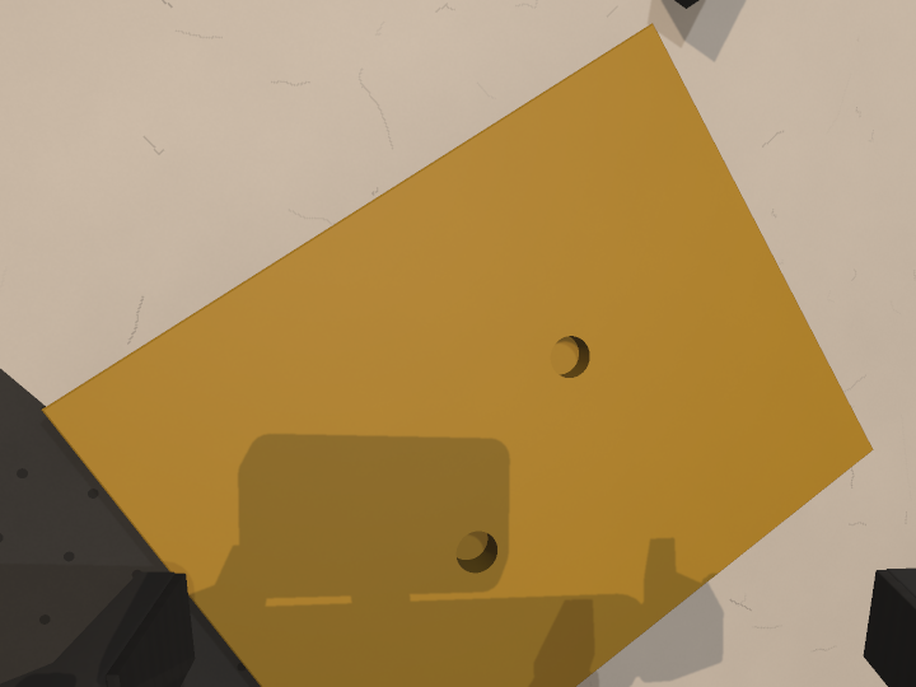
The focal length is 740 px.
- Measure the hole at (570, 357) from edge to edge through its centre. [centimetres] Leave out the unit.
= 1.1
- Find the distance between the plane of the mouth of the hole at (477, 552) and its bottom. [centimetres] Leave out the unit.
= 0.9
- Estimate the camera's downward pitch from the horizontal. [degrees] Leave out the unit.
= 75
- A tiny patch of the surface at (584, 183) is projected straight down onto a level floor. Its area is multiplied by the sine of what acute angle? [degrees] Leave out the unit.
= 90
